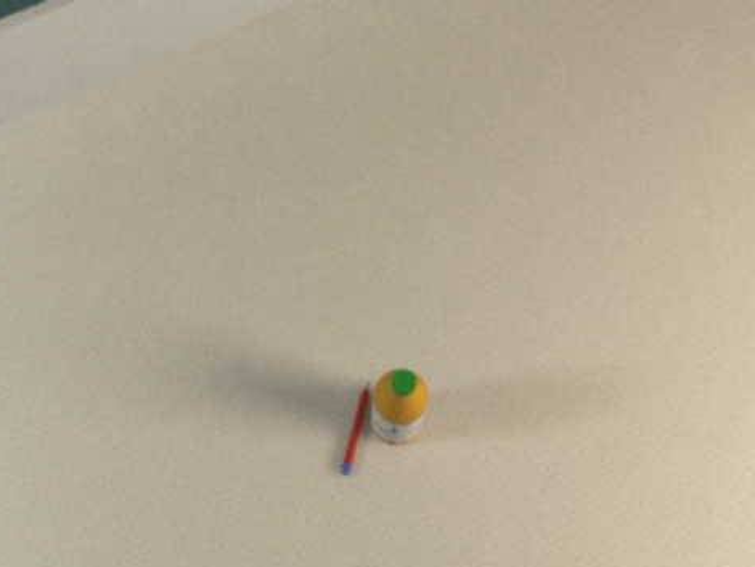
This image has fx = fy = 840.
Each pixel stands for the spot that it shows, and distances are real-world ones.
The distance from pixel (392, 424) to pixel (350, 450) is 107 mm.
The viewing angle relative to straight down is 24°.
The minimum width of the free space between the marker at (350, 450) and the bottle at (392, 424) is 9 mm.
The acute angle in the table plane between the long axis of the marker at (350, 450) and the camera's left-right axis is 77°.
